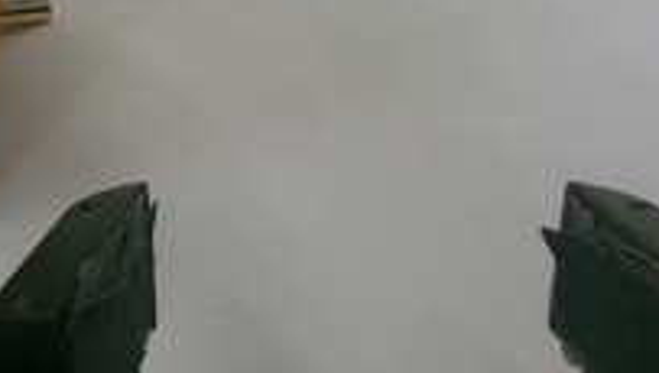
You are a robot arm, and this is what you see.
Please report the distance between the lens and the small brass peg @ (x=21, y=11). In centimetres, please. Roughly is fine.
23 cm.

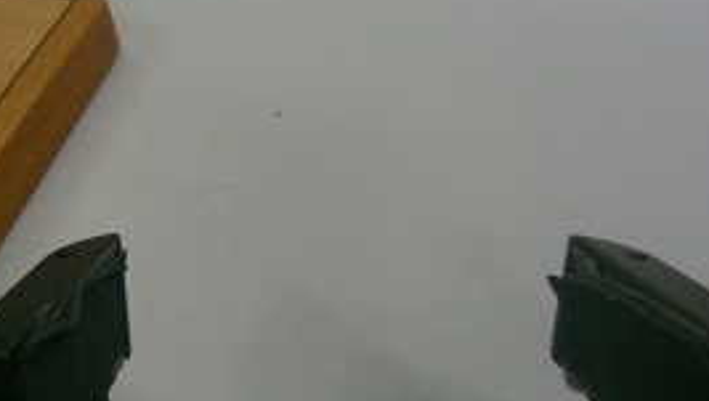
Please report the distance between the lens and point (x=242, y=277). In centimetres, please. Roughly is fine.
14 cm.

